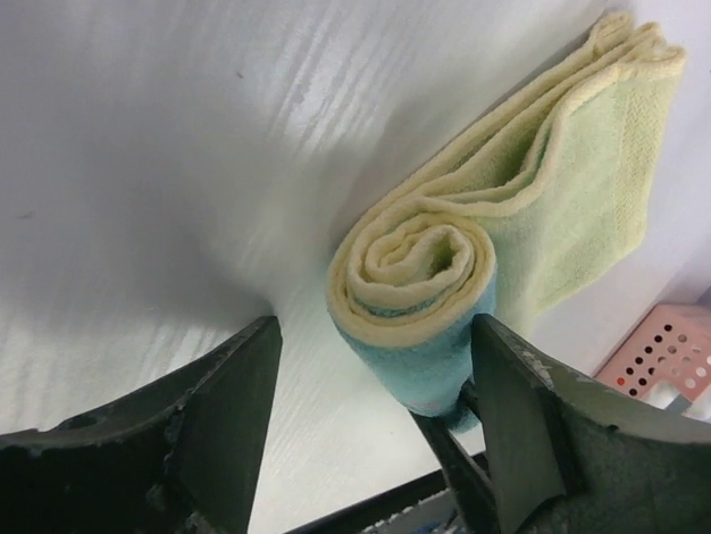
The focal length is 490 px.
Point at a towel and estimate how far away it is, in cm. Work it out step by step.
Position in the image: (571, 182)
Edges: (374, 373), (667, 42)
Size in the image = sqrt((667 - 374)^2 + (373 - 42)^2) = 442 px
Physical size ≈ 14.2 cm
Depth = focal length * physical size / size in the image = 490 * 14.2 / 442 = 15.7 cm
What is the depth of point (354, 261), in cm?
13.5
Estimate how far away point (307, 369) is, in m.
0.178
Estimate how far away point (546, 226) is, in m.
0.173
